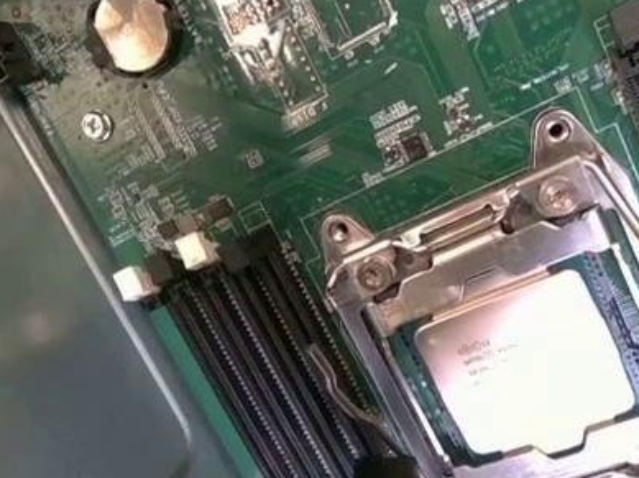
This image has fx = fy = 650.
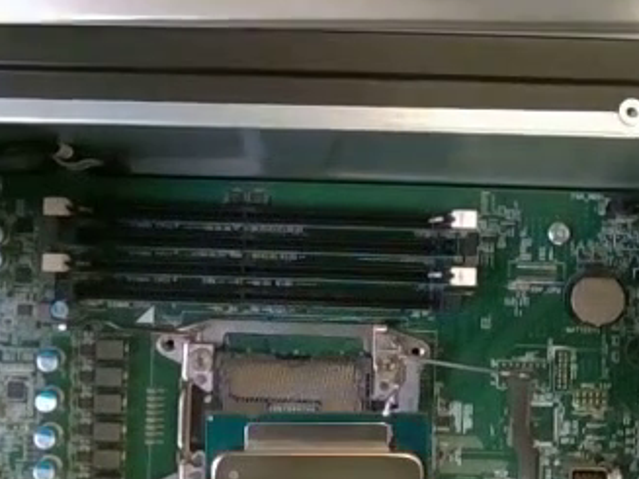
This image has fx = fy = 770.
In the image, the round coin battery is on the right.
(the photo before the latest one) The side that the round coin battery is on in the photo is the left.
